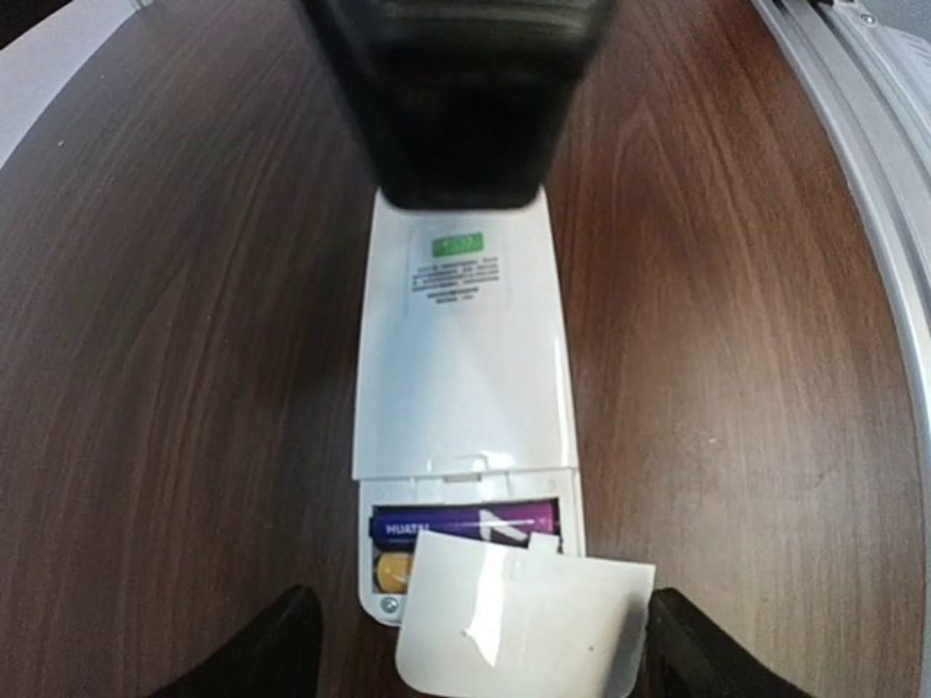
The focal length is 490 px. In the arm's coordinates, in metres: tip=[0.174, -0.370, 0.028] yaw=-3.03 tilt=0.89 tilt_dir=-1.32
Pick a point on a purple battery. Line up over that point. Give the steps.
Purple battery: pixel (509, 524)
Spot straight below the gripper: (483, 617)
Offset right in the image ≈ 0.005 m
Offset up in the image ≈ 0.021 m
Image right, in the arm's axes = (cos(yaw), sin(yaw)) = (cos(-3.03), sin(-3.03)) = (-0.994, -0.111)
Image up, in the arm's axes = (-sin(yaw), cos(yaw)) = (0.111, -0.994)
Move = offset right × image right + offset up × image up = 0.005 × (-0.994, -0.111) + 0.021 × (0.111, -0.994) = (-0.003, -0.021) m
Goal = tip + move = (0.174, -0.370) + (-0.003, -0.021) = (0.171, -0.391) m
Length of the move = √((-0.003)² + (-0.021)²) = 0.021 m
Lined up before moving (within 0.02 m)? 0.021 ≥ 0.02, so no
